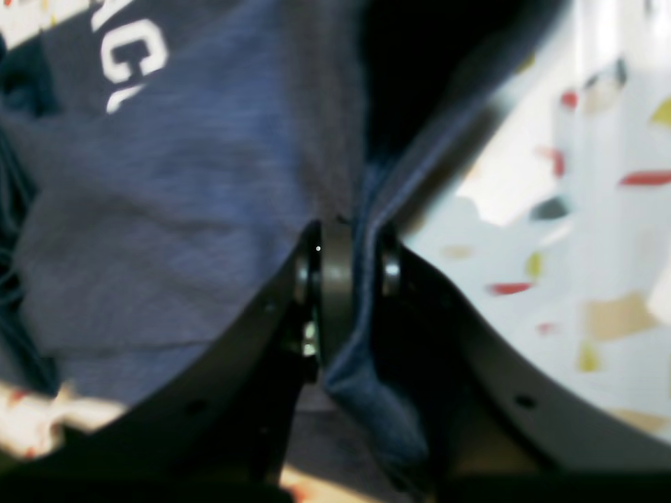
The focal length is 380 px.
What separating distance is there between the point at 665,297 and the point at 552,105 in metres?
0.07

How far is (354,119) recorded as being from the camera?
14.1 cm

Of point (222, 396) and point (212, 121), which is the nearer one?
point (222, 396)

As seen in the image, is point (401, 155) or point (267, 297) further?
point (401, 155)

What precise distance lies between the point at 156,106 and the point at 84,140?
0.04m

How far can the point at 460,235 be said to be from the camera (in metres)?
0.14

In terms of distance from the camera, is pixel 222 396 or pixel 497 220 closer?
pixel 222 396

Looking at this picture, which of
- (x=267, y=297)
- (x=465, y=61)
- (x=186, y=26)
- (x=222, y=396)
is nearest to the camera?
(x=222, y=396)

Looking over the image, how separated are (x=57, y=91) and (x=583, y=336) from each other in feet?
0.91

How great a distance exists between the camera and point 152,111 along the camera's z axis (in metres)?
0.17

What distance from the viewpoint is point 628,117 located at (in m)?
0.12

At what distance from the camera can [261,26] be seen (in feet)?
0.53

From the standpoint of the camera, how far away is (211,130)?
164 millimetres

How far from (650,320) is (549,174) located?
5.8 cm

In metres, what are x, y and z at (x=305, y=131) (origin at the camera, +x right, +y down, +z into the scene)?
(-0.011, -0.047, 0.150)

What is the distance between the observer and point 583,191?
125 mm

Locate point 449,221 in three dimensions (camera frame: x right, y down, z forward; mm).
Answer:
(43, -11, 142)

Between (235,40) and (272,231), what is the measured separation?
0.08m

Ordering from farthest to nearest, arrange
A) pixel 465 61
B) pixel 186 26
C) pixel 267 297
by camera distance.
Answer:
pixel 186 26, pixel 465 61, pixel 267 297

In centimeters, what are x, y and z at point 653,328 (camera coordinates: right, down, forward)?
(10.3, 2.5, 11.8)

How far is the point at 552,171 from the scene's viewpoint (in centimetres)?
12.9

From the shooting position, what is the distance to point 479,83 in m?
0.13

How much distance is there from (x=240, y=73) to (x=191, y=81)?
0.02m
